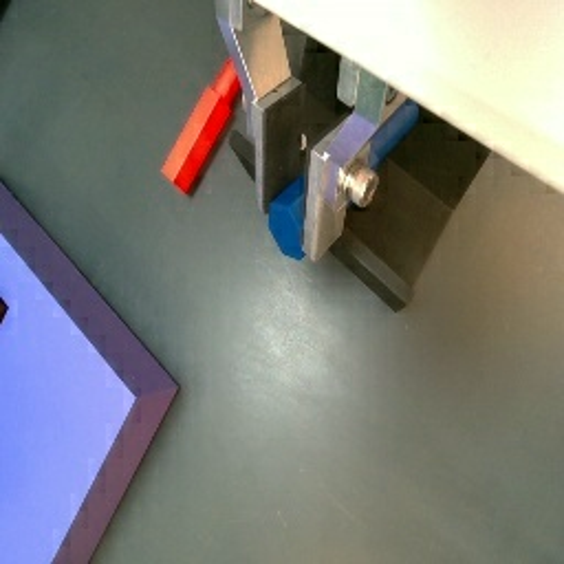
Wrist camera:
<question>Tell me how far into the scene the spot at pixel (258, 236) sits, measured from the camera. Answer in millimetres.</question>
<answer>241 millimetres</answer>
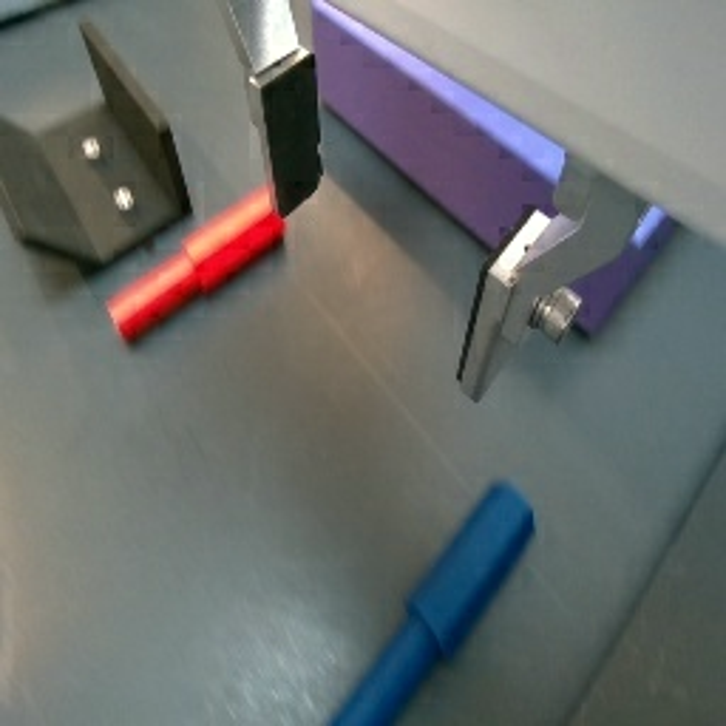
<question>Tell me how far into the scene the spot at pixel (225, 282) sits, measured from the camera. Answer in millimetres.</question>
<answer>253 millimetres</answer>
